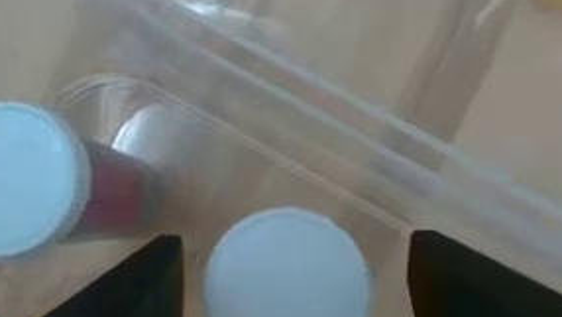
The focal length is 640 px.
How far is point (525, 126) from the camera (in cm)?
16.3
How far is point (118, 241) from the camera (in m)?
0.17
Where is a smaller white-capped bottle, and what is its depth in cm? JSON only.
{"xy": [287, 270], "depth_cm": 9.9}
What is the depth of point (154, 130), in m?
0.17
